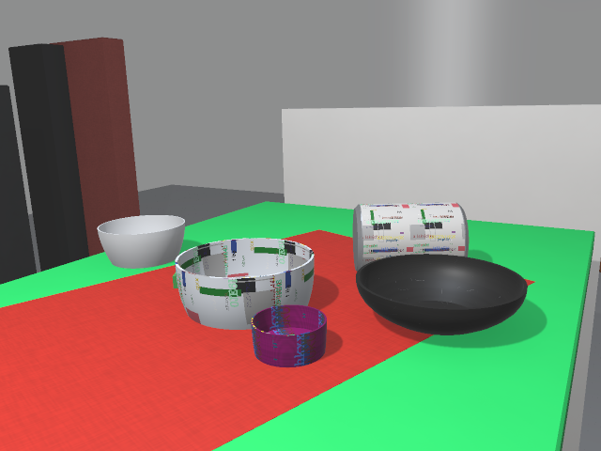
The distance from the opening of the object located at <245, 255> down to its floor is 0.04 meters.
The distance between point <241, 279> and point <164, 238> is 0.21 meters.
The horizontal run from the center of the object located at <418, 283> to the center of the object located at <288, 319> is 0.13 meters.
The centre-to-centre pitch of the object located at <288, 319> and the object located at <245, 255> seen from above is 0.10 meters.
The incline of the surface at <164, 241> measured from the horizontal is 80°.
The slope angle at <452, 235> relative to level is 72°.
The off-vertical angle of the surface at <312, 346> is 3°.
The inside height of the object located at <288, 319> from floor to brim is 0.02 meters.
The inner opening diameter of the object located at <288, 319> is 0.05 meters.
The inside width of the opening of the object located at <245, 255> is 0.12 meters.
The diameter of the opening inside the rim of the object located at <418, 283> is 0.13 meters.
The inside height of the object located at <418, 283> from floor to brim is 0.03 meters.
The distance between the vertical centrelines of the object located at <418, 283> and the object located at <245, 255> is 0.17 meters.
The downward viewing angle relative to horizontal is 14°.
